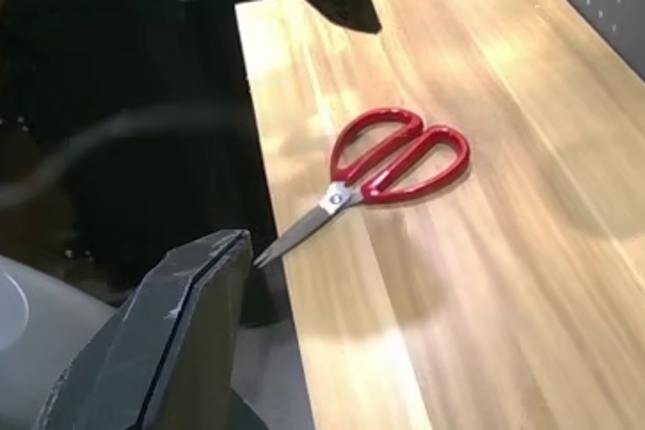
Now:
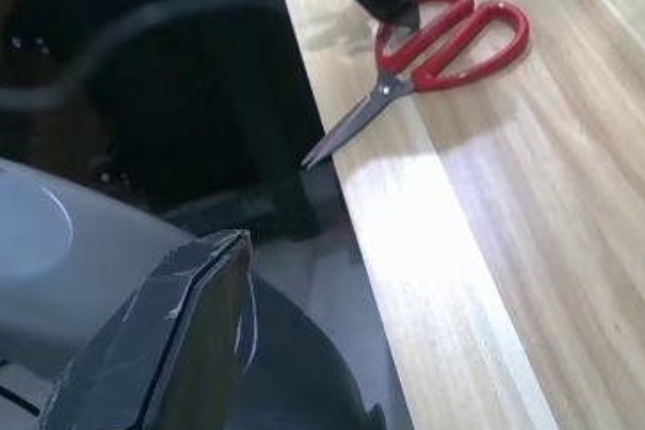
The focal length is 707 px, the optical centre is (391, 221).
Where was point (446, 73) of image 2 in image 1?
[393, 188]
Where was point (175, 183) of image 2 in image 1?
[137, 264]
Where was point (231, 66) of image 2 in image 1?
[202, 158]
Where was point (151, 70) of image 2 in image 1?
[125, 154]
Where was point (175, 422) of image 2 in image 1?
on the gripper
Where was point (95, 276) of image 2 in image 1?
[47, 357]
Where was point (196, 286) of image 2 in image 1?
on the gripper
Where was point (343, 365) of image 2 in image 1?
out of view
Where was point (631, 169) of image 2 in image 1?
[549, 287]
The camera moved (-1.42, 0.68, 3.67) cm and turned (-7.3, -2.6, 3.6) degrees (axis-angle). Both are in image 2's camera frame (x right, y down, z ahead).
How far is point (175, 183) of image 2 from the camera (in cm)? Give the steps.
Same point in image 1: (137, 264)
Lens distortion: small
Without the rotation = (137, 264) rotated by (7.3, 2.6, -3.6) degrees = (173, 189)
Shift in y = 189 - 183 = 6 px, too small to triangulate
Estimated depth ≈ 112.2 cm
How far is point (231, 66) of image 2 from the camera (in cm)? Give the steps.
Same point in image 1: (202, 158)
Lens distortion: small
Without the rotation = (202, 158) rotated by (7.3, 2.6, -3.6) degrees = (226, 78)
Shift in y = 78 - 66 = 12 px
Pixels from centre = 78 - 221 = -143 px
Depth = (focal length × move down - pixels from centre × move ahead) / shift = (707 × 0.68 - (-143) × 3.67) / 12 = (480.76 - (-524.81)) / 12 = 1005.57 / 12 = 83.8 cm
